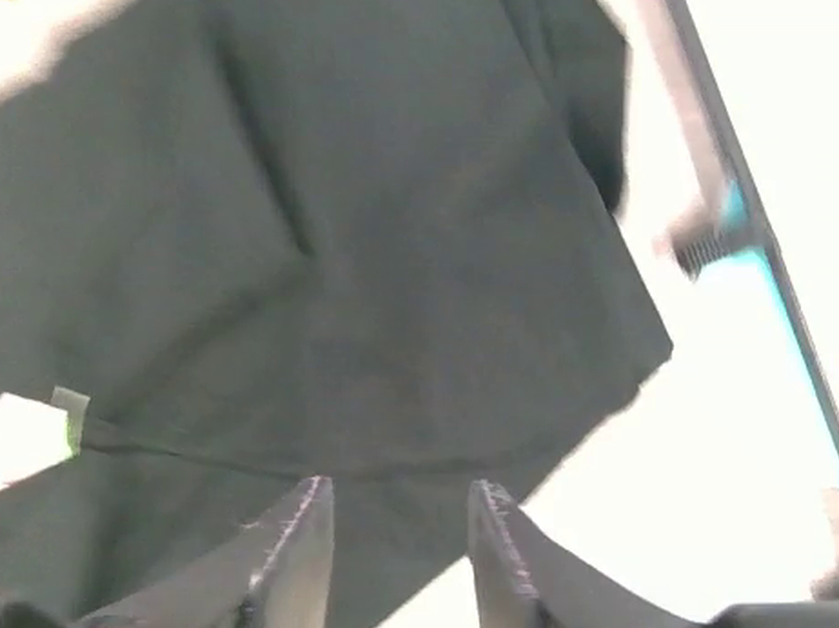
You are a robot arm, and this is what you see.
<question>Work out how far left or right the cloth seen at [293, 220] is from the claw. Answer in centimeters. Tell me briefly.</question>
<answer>For the cloth seen at [293, 220]: 4.4 cm left.</answer>
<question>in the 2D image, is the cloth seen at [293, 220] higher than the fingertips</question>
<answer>Yes.</answer>
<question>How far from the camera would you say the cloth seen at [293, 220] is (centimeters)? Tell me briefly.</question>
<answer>The cloth seen at [293, 220] sits about 27.7 cm away.</answer>
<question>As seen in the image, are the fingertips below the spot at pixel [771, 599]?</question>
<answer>No.</answer>
